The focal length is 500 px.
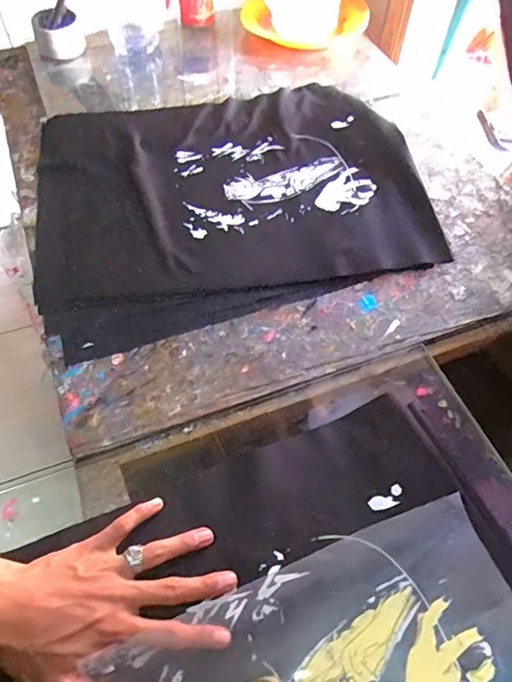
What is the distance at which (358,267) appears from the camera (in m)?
0.605

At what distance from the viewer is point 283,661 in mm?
385

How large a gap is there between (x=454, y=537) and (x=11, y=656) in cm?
35.0

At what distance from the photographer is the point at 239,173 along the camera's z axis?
2.260 ft

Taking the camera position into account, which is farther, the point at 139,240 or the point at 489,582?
the point at 139,240

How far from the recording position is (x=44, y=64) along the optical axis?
0.802m

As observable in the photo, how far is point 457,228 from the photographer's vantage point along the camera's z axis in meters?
0.643

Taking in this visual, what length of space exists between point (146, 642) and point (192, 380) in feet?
0.760

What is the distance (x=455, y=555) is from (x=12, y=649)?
34.6 cm

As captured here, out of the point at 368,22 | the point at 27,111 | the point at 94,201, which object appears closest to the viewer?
the point at 94,201

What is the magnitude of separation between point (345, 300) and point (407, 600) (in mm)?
313

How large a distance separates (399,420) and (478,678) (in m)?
0.210

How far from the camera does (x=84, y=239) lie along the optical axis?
0.603 metres

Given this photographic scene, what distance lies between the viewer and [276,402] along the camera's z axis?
512 mm

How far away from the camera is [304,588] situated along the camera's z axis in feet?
1.353

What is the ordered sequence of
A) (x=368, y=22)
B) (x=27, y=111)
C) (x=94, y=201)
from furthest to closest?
(x=368, y=22) → (x=27, y=111) → (x=94, y=201)

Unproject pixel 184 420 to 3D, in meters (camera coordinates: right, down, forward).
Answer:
(-0.071, 0.079, 0.497)

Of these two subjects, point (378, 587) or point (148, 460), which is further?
point (148, 460)

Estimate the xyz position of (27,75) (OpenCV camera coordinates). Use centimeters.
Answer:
(-36.1, -41.9, 79.0)

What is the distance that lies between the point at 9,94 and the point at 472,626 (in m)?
0.901

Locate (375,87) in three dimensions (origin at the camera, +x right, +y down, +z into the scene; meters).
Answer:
(0.192, -0.407, 0.805)

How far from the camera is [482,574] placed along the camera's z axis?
0.412 meters

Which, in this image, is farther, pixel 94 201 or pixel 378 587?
pixel 94 201
